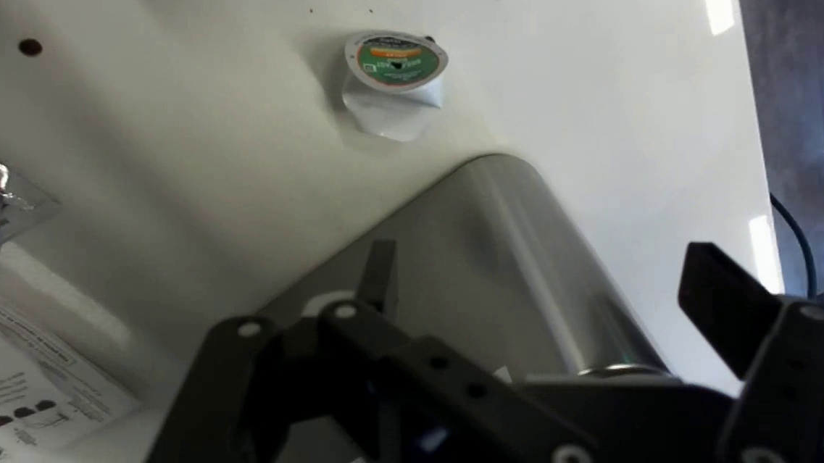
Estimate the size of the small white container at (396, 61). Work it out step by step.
Physical span ≈ 5.4 cm
Edges: (385, 136), (399, 32)
Span in the image = sqrt((399 - 385)^2 + (136 - 32)^2) = 105 px
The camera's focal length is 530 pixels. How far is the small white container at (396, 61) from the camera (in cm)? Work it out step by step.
Depth = focal length * physical span / span in the image = 530 * 5.4 / 105 = 27.3 cm
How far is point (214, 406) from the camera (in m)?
0.09
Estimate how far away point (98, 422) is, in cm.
38.3
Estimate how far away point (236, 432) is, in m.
0.08
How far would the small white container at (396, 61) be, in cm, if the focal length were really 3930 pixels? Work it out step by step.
Depth = focal length * physical span / span in the image = 3930 * 5.4 / 105 = 202.1 cm
